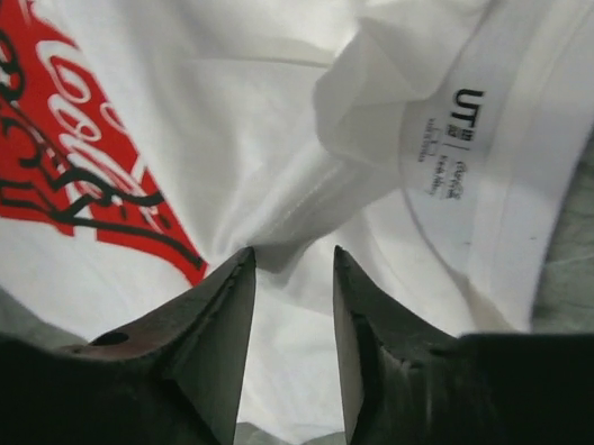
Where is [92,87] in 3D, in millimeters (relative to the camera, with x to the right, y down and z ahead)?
(-120, -80, 258)

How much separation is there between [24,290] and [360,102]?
0.409 metres

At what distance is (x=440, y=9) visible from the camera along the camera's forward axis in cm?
15.8

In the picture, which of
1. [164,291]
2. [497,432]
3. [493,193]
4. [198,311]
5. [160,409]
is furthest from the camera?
[164,291]

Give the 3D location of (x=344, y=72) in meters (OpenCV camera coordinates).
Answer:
(0.017, -0.053, 0.153)

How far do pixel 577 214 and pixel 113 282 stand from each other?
0.313 meters

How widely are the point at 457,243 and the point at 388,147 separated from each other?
56mm

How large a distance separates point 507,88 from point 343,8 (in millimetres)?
71

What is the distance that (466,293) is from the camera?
20.8 centimetres

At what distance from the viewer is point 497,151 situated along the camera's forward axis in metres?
0.172

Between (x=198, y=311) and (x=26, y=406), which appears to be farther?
(x=198, y=311)

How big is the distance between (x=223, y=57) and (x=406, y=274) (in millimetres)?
134

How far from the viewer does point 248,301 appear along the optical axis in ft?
0.464

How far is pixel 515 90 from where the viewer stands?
0.159 m

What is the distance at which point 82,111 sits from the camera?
0.272 metres

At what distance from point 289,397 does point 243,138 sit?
8.04 inches

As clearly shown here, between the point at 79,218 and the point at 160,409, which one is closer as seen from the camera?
the point at 160,409

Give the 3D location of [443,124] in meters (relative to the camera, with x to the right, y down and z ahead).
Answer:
(0.060, -0.040, 0.177)

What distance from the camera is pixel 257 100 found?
0.172m

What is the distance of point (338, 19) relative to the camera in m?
0.176

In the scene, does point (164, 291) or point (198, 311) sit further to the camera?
point (164, 291)

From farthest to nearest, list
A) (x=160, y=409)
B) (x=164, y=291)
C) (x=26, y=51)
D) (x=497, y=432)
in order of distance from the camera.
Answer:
(x=164, y=291) > (x=26, y=51) > (x=160, y=409) > (x=497, y=432)

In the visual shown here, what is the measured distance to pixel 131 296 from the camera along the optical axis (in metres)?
0.343
